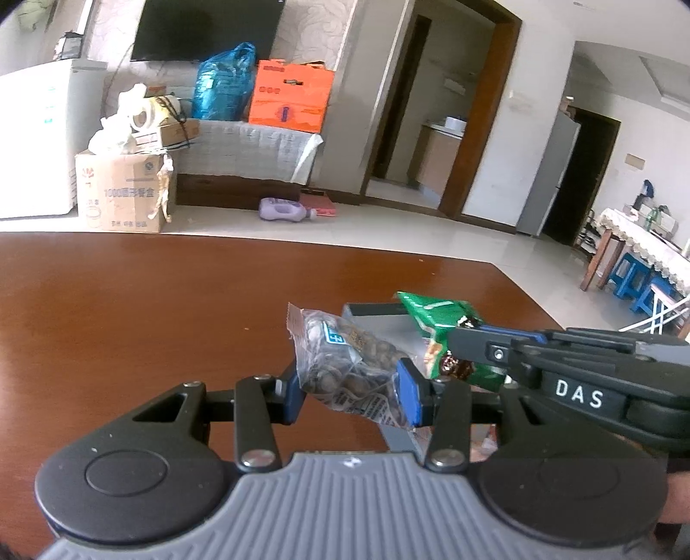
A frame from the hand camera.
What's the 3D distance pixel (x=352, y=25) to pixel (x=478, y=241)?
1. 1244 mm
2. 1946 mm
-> 2
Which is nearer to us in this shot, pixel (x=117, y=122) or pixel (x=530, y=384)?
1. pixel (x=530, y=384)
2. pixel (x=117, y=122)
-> 1
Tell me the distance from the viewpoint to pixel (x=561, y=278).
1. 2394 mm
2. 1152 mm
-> 1
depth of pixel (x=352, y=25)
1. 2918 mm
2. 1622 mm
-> 2
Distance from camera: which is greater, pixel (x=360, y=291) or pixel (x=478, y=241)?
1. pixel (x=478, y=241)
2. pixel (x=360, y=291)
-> 1
